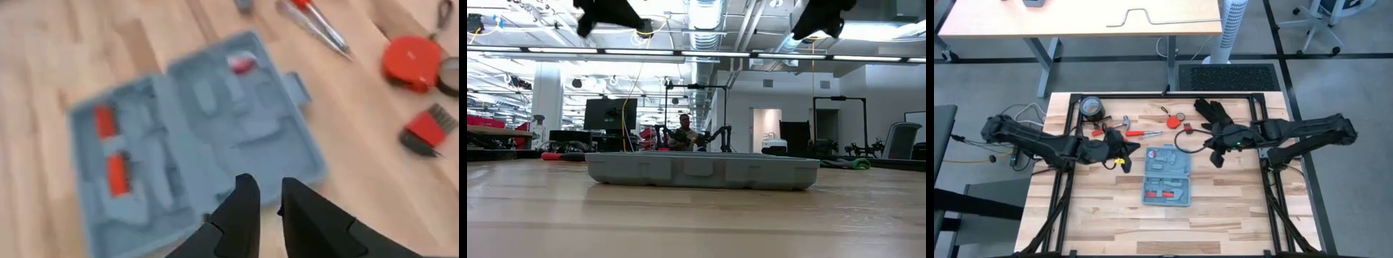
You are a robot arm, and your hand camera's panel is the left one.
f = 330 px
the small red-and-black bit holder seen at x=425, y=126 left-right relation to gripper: right
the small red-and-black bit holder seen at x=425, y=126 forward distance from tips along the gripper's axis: 8.9 in
